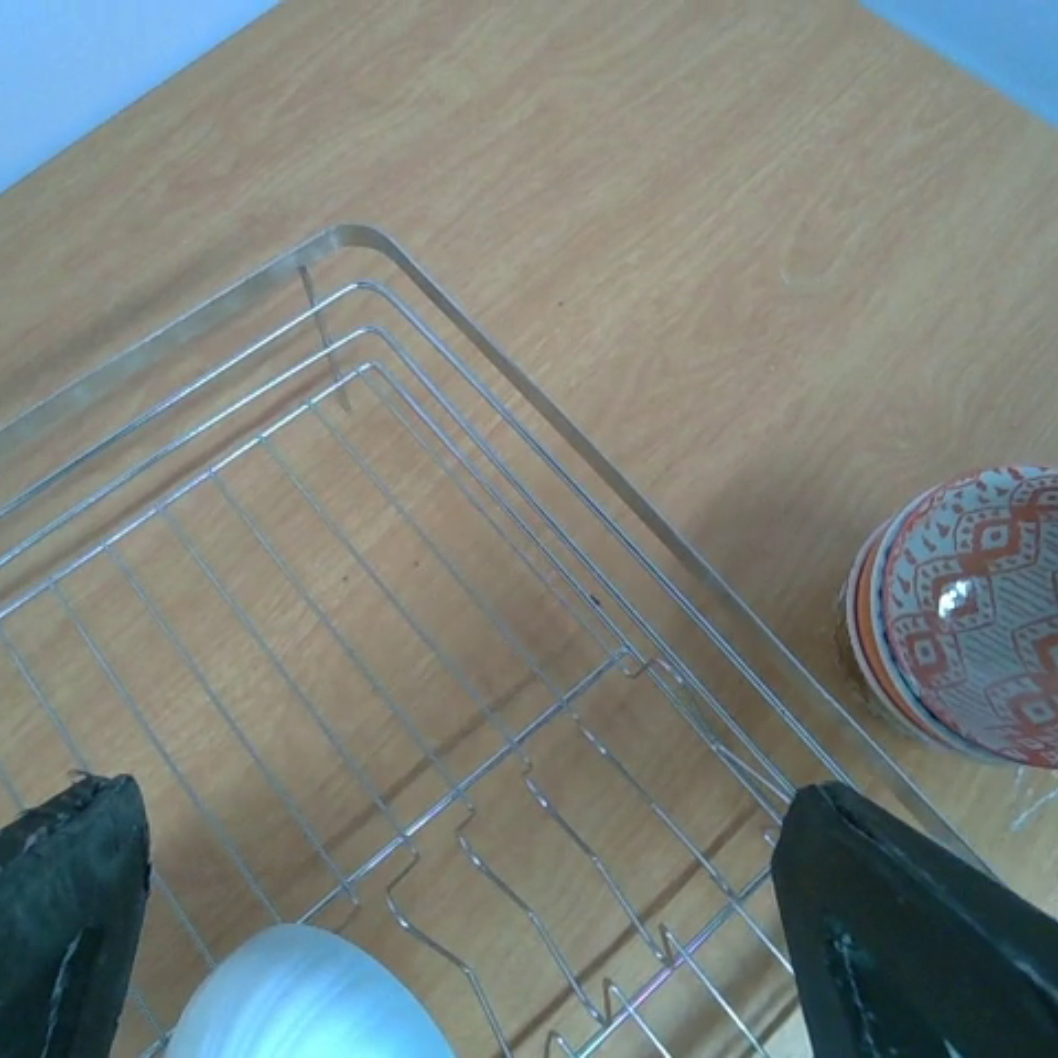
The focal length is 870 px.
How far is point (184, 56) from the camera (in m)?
0.542
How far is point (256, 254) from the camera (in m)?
0.494
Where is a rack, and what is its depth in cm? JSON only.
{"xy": [419, 552], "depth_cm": 43.4}
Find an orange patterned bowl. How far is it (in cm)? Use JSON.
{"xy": [1019, 640], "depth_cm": 36.9}
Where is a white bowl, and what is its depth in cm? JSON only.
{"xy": [298, 997], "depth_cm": 26.0}
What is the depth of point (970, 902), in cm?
6.4
